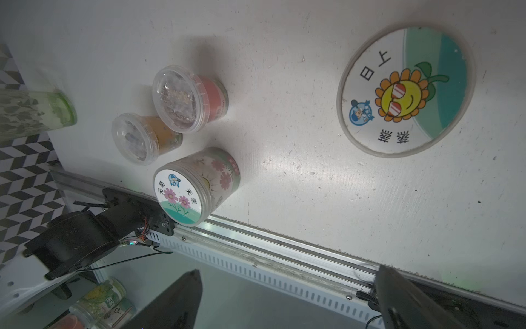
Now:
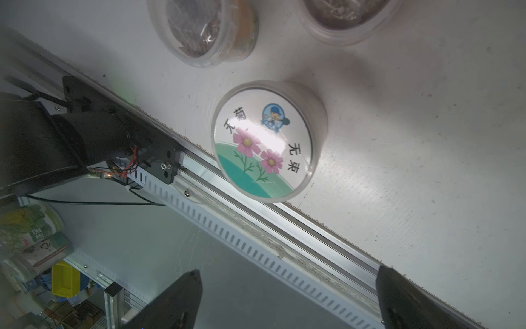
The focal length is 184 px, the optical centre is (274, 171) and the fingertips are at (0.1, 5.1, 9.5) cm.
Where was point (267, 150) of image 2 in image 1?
[180, 197]
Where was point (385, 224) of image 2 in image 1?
[304, 215]
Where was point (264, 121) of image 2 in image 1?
[171, 183]
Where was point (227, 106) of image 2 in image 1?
[155, 182]
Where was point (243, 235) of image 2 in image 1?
[227, 257]
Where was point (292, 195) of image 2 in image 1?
[203, 216]
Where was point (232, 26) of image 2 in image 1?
[152, 141]
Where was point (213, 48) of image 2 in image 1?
[147, 154]
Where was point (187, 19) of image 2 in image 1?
[135, 145]
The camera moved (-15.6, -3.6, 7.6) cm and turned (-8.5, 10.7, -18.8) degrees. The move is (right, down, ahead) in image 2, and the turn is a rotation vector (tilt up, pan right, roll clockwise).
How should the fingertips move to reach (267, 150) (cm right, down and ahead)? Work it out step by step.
Match in image 1: (180, 197)
Lens distortion: small
With the camera's turn undone = (180, 197) rotated by (8.5, -10.7, 18.8) degrees = (132, 130)
Shift in x = 132 - 267 = -135 px
Pixels from centre = 132 - 274 = -142 px
Depth = (focal length * move right - pixels from centre * move ahead) / shift = (184 * (-15.6) - (-142) * 7.6) / (-135) = (-2870.4 - (-1079.2)) / (-135) = -1791.2 / (-135) = 13.3 cm
Right of the camera = (x - centre x) * depth / focal length = (267 - 274) * 13.3 / 184 = -0.5 cm
Down from the camera = (y - centre y) * depth / focal length = (150 - 171) * 13.3 / 184 = -1.5 cm
Offset = (right, down, depth) - fingertips = (-0.5, -1.5, 13.3) - (0.1, 5.1, 9.5) = (-0.6, -6.6, 3.8) cm
Between the fingers? no
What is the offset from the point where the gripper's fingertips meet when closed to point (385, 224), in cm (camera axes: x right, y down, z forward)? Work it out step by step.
Match in image 1: (304, 215)
Lens distortion: small
With the camera's turn undone = (304, 215) rotated by (8.5, -10.7, 18.8) degrees = (259, 189)
Shift in x = 259 - 385 = -126 px
Pixels from centre = 259 - 274 = -15 px
Depth = (focal length * move right - pixels from centre * move ahead) / shift = (184 * (-15.6) - (-15) * 7.6) / (-126) = (-2870.4 - (-114)) / (-126) = -2756.4 / (-126) = 21.9 cm
Right of the camera ~ 13.1 cm
Down from the camera ~ 5.9 cm
Offset = (right, down, depth) - fingertips = (13.1, 5.9, 21.9) - (0.1, 5.1, 9.5) = (13.0, 0.8, 12.4) cm
Between the fingers? no
